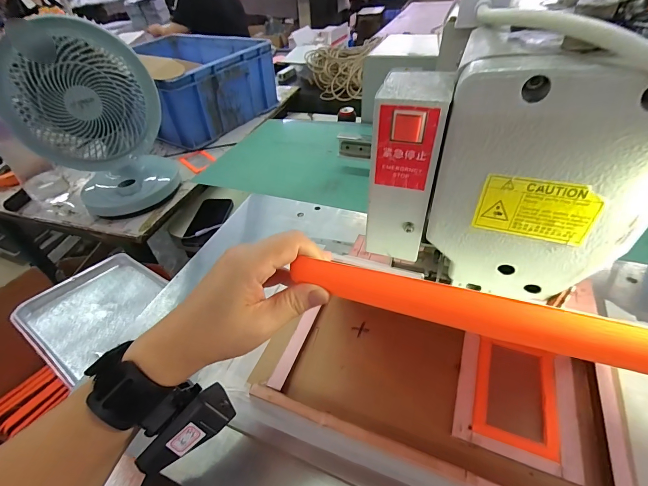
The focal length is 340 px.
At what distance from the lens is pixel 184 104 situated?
761 mm

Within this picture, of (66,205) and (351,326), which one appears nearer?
(351,326)

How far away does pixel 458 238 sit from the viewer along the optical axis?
9.37 inches

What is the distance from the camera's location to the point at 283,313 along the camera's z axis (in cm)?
23.1

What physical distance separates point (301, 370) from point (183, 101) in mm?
687

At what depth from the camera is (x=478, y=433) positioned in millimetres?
280

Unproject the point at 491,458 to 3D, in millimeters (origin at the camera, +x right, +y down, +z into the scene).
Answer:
(133, 172, 267)

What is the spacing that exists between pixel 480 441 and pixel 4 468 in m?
0.329

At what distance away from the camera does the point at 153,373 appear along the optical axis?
210 mm

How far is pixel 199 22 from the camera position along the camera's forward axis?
6.019 feet

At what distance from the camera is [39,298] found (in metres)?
0.486

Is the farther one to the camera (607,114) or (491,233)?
(491,233)

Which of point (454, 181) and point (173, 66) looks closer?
point (454, 181)

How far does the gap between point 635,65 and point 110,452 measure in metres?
0.360

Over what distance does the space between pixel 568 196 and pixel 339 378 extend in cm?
23.8

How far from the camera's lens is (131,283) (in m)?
0.533

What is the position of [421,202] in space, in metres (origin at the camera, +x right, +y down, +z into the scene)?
(0.067, -0.028, 0.239)

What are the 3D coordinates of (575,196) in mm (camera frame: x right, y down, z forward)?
(137, -25, 195)

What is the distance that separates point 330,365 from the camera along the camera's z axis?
13.17 inches

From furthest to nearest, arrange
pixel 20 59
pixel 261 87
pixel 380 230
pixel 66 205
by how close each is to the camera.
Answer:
pixel 261 87 → pixel 66 205 → pixel 20 59 → pixel 380 230

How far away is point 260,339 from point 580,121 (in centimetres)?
21.7

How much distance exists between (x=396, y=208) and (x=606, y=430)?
242mm

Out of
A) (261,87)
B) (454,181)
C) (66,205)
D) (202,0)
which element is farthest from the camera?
(202,0)
